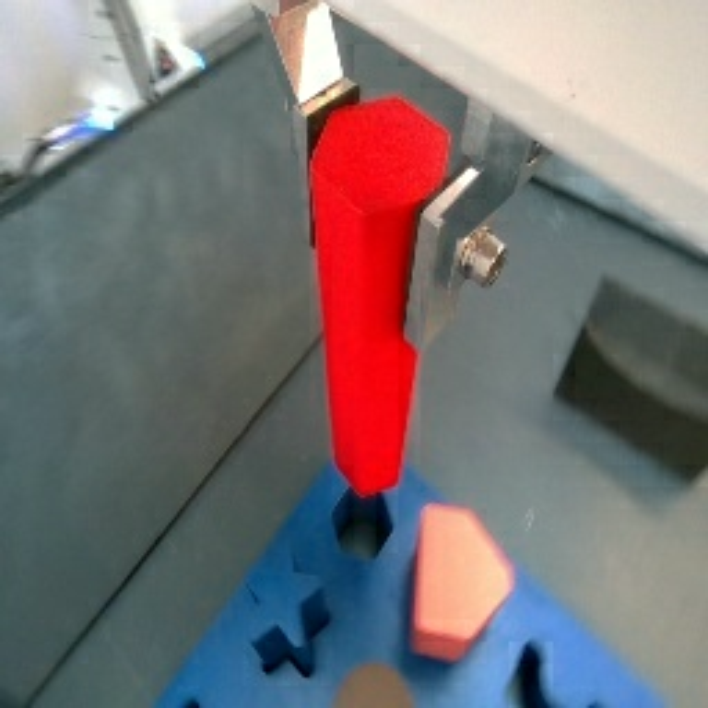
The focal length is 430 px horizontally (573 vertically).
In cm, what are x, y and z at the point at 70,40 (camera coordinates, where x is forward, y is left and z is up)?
(74.9, 48.1, 41.6)

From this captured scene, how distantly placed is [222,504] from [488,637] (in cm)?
22.1

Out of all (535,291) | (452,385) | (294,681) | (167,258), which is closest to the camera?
(294,681)

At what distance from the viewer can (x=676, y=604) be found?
31.6 centimetres

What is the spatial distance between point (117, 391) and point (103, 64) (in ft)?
1.077

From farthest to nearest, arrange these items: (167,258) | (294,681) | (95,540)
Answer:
1. (167,258)
2. (95,540)
3. (294,681)

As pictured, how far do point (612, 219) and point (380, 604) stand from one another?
45.6 cm

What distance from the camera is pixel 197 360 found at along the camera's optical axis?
14.71 inches

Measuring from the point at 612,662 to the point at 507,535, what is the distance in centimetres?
9.9

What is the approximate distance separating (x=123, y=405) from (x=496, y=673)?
300mm

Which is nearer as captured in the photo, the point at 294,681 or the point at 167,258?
the point at 294,681

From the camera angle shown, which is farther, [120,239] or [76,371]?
[120,239]

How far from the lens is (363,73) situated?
48.1 centimetres

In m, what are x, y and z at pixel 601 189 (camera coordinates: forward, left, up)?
(0.515, -0.307, 0.151)

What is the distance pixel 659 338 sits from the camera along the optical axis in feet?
1.332

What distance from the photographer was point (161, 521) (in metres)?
0.353

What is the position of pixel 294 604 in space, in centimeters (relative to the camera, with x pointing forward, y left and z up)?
(23.2, 2.7, -10.0)

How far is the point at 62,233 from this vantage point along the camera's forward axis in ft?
1.050

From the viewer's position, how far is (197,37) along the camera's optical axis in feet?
2.820

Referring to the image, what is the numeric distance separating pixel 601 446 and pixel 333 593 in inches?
10.19

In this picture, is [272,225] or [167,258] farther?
[272,225]

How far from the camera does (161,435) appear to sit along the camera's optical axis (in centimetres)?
35.5

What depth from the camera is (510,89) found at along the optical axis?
0.074m
